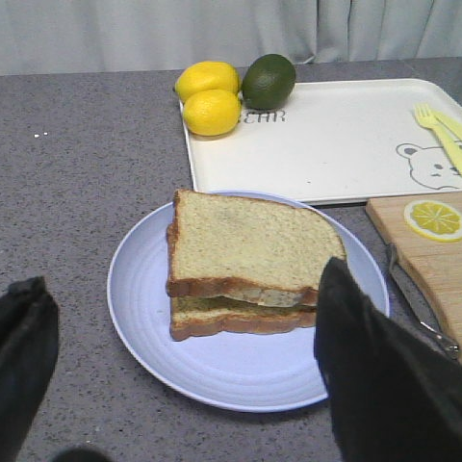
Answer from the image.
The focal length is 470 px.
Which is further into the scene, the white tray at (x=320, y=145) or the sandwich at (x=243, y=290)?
The white tray
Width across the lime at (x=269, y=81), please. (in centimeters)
6.8 cm
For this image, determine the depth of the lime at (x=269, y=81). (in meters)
0.613 m
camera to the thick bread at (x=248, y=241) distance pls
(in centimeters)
37.9 cm
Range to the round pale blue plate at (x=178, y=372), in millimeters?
342 mm
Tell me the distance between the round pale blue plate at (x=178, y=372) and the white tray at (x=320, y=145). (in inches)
14.0 in
